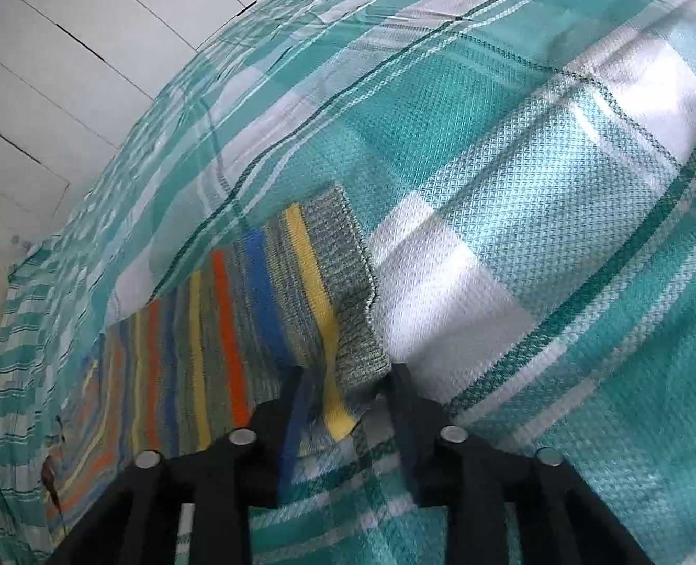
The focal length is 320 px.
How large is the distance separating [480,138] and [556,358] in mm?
93

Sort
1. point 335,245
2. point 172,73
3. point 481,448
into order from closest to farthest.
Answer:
point 481,448 < point 335,245 < point 172,73

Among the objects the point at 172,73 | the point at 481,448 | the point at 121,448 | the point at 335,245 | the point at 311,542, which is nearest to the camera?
the point at 481,448

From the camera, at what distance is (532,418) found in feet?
0.246

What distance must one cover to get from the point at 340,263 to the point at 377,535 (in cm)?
10.3

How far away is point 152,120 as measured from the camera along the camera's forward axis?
30.60 inches

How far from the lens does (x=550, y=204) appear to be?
0.096 metres

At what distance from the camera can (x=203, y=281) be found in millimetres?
182

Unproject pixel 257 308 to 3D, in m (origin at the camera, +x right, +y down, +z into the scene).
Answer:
(-0.043, 0.012, 0.148)

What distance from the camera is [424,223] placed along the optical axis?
0.389ft

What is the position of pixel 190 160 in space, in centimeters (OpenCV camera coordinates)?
(-16.7, -13.1, 29.9)

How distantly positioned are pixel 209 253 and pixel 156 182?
0.257 metres

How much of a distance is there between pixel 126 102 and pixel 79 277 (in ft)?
5.110

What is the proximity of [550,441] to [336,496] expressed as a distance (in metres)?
0.072

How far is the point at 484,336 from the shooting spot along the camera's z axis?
0.304 feet

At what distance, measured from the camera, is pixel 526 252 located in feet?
0.312

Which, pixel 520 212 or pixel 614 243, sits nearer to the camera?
pixel 614 243

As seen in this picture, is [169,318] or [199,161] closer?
[169,318]

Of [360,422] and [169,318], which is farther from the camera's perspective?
[169,318]

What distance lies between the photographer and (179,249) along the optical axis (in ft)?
0.728

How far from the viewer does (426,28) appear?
0.180m

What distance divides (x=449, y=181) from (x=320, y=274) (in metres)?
0.065

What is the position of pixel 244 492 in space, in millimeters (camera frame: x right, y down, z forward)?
(-24, 48, 60)
